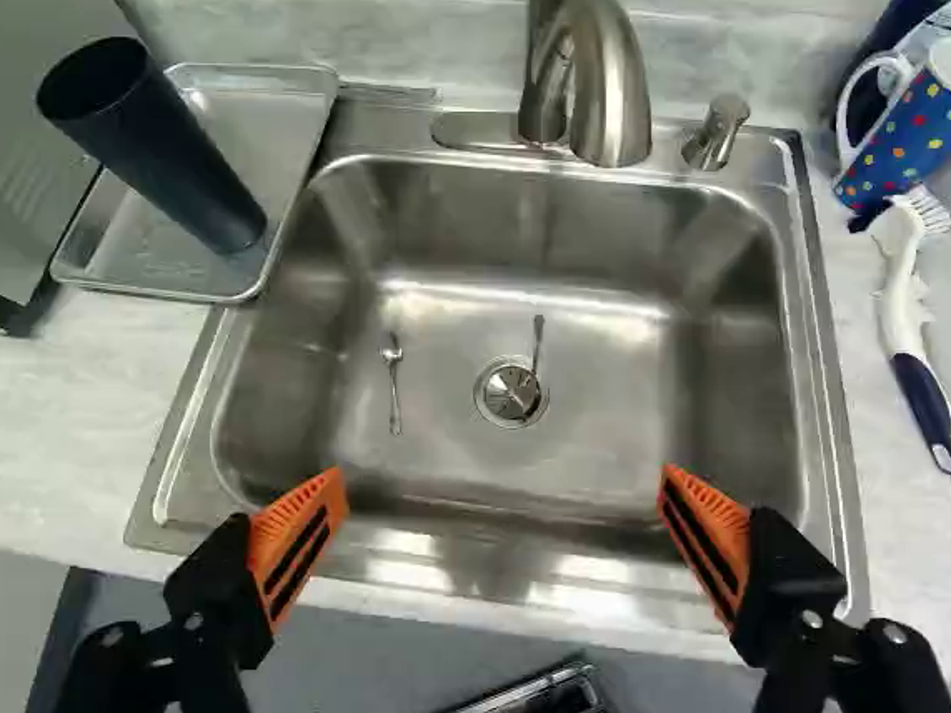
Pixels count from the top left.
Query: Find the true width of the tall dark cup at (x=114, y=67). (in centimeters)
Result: Just about 7.8 cm.
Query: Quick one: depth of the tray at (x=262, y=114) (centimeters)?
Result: 49.3 cm.
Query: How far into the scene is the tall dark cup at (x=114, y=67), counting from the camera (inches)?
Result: The tall dark cup at (x=114, y=67) sits about 11.9 in away.
